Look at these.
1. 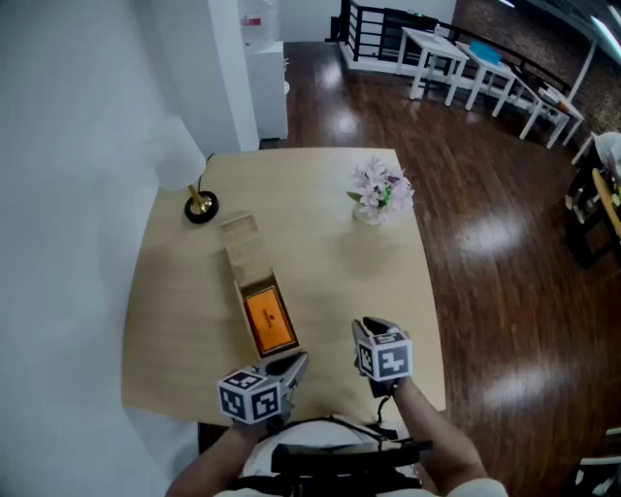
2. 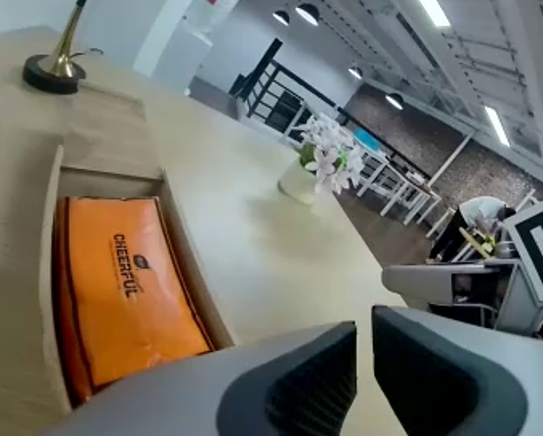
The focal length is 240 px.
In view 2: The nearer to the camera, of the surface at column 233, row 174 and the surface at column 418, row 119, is the surface at column 233, row 174.
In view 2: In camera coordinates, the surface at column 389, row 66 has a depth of 422 cm.
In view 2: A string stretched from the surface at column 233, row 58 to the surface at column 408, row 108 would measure 402 cm.
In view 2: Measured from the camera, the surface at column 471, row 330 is 6 cm away.
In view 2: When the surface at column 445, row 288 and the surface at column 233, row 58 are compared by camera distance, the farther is the surface at column 233, row 58.
